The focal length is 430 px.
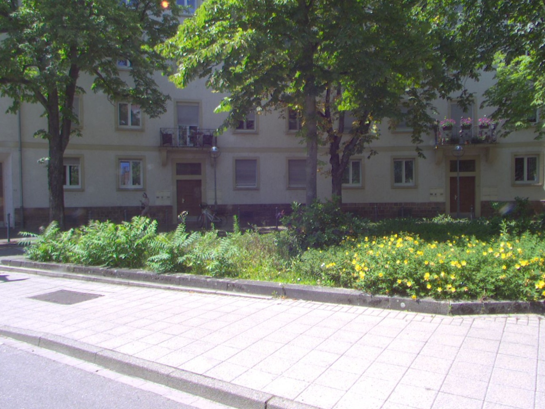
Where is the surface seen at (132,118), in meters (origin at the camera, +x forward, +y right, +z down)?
(22.83, -7.47, -4.40)

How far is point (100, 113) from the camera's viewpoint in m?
22.0

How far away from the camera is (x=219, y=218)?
20976mm

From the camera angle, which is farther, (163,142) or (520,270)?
(163,142)

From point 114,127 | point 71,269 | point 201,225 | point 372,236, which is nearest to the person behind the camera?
point 372,236

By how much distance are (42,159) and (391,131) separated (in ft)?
60.3

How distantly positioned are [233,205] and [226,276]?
16.9m

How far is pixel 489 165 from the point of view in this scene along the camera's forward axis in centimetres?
2334

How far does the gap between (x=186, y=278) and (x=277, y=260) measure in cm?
200

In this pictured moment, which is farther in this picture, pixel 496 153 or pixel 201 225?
pixel 496 153

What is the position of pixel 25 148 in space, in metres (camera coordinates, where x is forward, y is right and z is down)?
(20.62, -11.93, -2.57)

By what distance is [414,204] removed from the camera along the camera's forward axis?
24.1 metres

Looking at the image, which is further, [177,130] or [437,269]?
[177,130]

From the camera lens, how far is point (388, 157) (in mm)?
24210

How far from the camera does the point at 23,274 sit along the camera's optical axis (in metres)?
9.23

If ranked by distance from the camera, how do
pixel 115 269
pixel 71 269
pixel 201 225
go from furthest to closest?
1. pixel 201 225
2. pixel 71 269
3. pixel 115 269

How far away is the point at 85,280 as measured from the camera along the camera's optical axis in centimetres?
815

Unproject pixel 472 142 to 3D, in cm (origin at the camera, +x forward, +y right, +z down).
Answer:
(2275, 1069, -319)

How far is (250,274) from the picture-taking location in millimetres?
7159

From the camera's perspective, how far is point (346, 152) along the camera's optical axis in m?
20.4

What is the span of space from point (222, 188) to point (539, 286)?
19949 millimetres

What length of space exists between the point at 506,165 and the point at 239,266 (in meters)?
21.0

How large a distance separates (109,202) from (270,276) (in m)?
17.6
